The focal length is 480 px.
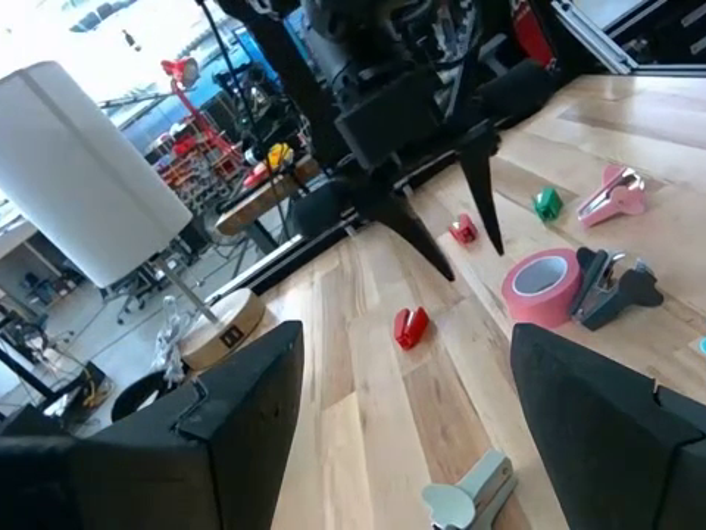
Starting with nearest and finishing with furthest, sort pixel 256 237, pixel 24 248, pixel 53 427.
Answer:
pixel 256 237 < pixel 53 427 < pixel 24 248

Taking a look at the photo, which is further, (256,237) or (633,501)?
(256,237)

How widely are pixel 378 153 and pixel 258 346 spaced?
200 millimetres

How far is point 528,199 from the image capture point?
1.642 feet

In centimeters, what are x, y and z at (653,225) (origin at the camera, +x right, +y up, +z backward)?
(22.7, 2.9, -34.9)

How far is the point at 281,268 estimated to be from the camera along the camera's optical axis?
0.790 metres

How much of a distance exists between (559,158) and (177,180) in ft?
15.340

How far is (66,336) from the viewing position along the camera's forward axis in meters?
4.512

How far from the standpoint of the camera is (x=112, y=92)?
4232 millimetres

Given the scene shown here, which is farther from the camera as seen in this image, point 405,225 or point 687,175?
point 687,175

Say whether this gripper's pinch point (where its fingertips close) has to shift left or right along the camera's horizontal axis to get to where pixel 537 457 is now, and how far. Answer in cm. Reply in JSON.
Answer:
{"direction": "right", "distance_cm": 9.0}

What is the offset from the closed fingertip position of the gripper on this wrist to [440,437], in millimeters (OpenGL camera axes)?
(45, -96, -207)

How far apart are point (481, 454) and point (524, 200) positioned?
11.99 inches

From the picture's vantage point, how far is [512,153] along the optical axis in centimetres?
63.1

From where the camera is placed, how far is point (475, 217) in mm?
544

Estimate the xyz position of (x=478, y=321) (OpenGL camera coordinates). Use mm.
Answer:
(104, -47, -389)

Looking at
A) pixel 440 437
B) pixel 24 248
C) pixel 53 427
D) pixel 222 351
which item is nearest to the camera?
pixel 440 437

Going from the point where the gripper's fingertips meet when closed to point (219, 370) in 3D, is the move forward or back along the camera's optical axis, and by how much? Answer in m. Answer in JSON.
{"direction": "back", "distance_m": 0.030}

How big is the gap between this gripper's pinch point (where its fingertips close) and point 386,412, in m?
0.279

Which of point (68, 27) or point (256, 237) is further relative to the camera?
point (68, 27)

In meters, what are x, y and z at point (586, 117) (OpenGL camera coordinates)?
(0.288, 0.183, -0.577)

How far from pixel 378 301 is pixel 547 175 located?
23.2 centimetres

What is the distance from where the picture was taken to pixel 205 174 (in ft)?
15.707

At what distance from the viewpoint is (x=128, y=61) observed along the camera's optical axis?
13.653 feet

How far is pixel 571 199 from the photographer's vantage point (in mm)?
450

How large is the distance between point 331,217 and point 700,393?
0.780 feet

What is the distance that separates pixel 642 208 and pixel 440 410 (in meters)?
0.224
